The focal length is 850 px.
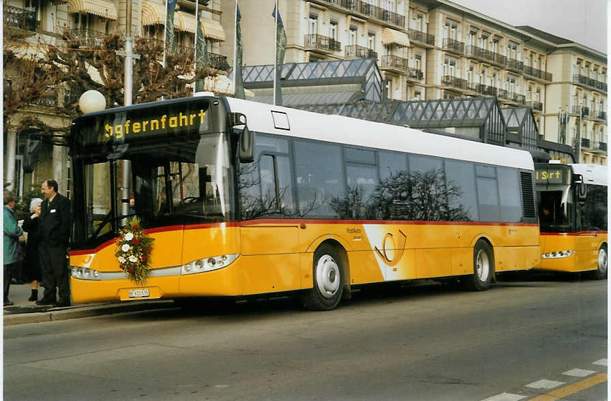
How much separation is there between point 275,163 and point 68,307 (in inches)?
157

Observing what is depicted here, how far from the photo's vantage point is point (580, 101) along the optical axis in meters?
9.07

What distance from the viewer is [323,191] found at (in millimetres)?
12930

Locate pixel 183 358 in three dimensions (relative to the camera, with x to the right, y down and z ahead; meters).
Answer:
(-1.19, 1.53, 8.27)

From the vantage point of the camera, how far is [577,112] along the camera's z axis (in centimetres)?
934

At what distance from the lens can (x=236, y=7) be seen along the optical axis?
3138cm

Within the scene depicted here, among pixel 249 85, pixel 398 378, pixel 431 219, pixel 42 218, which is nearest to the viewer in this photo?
pixel 398 378

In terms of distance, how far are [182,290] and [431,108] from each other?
31479 millimetres

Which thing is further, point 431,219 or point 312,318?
point 431,219

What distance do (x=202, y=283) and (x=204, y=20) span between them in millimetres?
31463

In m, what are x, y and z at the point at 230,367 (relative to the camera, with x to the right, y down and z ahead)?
(-0.69, 1.52, 7.75)

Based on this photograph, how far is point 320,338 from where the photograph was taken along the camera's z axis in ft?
31.9

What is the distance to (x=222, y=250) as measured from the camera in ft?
36.0

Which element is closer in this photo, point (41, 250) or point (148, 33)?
point (41, 250)

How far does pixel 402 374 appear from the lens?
742 centimetres

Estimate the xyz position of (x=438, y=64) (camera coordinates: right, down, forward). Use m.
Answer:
(2.60, -2.67, 16.69)

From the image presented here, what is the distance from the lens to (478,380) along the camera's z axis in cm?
722

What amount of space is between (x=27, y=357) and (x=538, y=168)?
1510cm

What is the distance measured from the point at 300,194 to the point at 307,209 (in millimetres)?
288

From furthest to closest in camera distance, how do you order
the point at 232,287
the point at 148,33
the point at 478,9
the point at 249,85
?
the point at 249,85
the point at 148,33
the point at 232,287
the point at 478,9

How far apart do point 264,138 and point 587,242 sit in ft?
25.5

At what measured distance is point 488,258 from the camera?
17.8 m

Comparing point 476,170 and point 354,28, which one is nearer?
point 476,170
